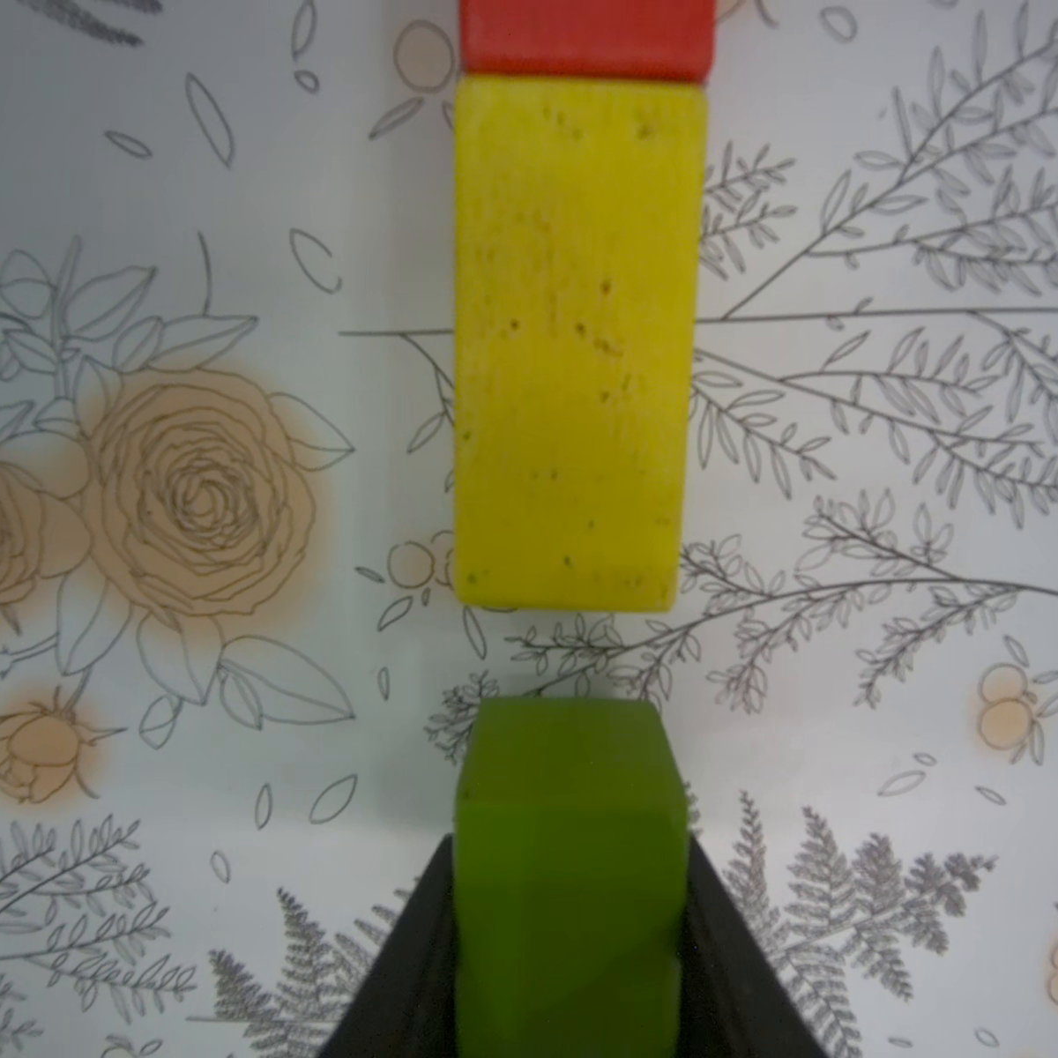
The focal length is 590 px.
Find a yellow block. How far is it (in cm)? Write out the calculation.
Position in the image: (573, 339)
Edges: (456, 338), (691, 349)
Apparent span = √((691 - 456)² + (349 - 338)²) = 235 px
Real span ≈ 2.9 cm
Depth = focal length · real span / apparent span = 590 · 2.9 / 235 = 7.3 cm
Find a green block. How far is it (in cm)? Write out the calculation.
Position in the image: (569, 806)
Edges: (454, 877), (686, 877)
Apparent span = 686 - 454 = 232 px
Real span ≈ 2.9 cm
Depth = focal length · real span / apparent span = 590 · 2.9 / 232 = 7.4 cm
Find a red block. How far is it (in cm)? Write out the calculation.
Position in the image: (587, 37)
Edges: (460, 42), (713, 42)
Apparent span = 713 - 460 = 253 px
Real span ≈ 2.9 cm
Depth = focal length · real span / apparent span = 590 · 2.9 / 253 = 6.8 cm
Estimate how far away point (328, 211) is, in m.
0.097
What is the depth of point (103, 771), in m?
0.113
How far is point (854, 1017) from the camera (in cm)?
12.4
